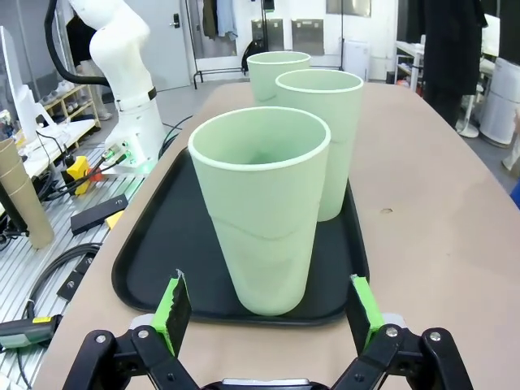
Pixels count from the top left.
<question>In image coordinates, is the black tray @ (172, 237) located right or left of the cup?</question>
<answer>Left.</answer>
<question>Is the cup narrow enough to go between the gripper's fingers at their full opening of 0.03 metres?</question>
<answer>Nope.</answer>
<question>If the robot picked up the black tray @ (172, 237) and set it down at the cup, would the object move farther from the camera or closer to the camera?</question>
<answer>Closer.</answer>
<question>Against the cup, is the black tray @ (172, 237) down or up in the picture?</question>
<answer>Down.</answer>
